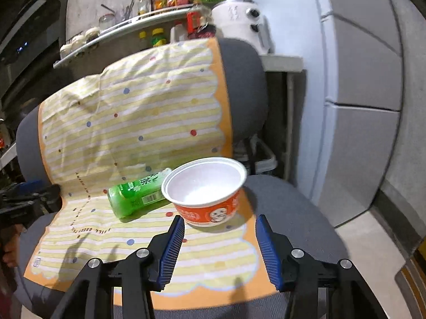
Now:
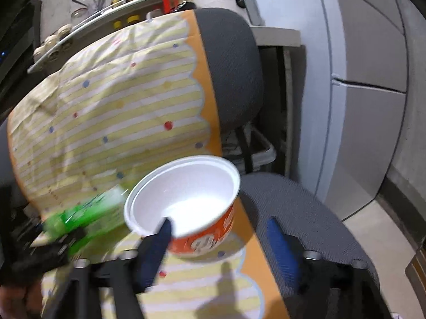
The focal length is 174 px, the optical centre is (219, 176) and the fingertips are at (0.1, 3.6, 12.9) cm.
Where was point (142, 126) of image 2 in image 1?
[172, 131]
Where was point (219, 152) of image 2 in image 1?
[231, 155]
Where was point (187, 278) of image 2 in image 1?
[202, 243]
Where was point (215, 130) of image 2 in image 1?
[229, 139]
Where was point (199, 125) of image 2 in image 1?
[217, 134]
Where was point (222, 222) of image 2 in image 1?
[232, 200]
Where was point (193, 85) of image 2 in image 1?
[214, 104]
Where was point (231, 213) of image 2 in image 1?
[238, 197]
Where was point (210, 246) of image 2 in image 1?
[222, 218]
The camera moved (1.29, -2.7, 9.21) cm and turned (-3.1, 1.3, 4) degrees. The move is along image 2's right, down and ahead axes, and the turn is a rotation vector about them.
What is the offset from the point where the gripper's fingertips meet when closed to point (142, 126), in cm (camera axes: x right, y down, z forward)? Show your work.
Match in image 1: (172, 131)
Lens distortion: too large to triangulate
Depth by eye ≈ 27.4 cm
Right of the camera ≈ -13.6 cm
Down from the camera ≈ -8.8 cm
From the fingertips = (right, down, depth) - fingertips = (-13.6, -8.8, 27.4) - (0.1, 3.6, 12.9) = (-13.7, -12.4, 14.5) cm
Is that point where the fingertips would close? no
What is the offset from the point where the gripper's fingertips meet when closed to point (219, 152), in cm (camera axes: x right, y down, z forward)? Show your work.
Match in image 1: (231, 155)
Lens distortion: small
Corrected for the turn = (231, 155) rotated by (3.1, -1.3, -4) degrees = (225, 145)
Disparity in y = 145 - 152 = -7 px, too small to triangulate
Depth by eye ≈ 35.2 cm
Right of the camera ≈ 0.1 cm
Down from the camera ≈ -5.1 cm
From the fingertips = (right, down, depth) - fingertips = (0.1, -5.1, 35.2) - (0.1, 3.6, 12.9) = (0.0, -8.7, 22.3) cm
Is that point where the fingertips would close? no
